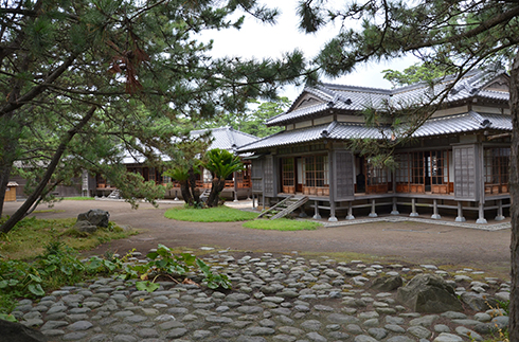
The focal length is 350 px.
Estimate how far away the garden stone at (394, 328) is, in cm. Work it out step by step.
Opposite edges: (384, 326), (405, 330)
True span ≈ 23.4 cm
Span in pixels = sqrt((405 - 384)^2 + (330 - 326)^2) = 21 px
Depth = focal length * true span / span in pixels = 350 * 23.4 / 21 = 390.0 cm
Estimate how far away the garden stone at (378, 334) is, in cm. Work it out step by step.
Opposite edges: (367, 330), (386, 335)
True span ≈ 20.6 cm
Span in pixels = sqrt((386 - 367)^2 + (335 - 330)^2) = 20 px
Depth = focal length * true span / span in pixels = 350 * 20.6 / 20 = 360.5 cm
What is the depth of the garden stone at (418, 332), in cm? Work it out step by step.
Opposite edges: (409, 327), (430, 336)
True span ≈ 24.1 cm
Span in pixels = sqrt((430 - 409)^2 + (336 - 327)^2) = 23 px
Depth = focal length * true span / span in pixels = 350 * 24.1 / 23 = 366.7 cm
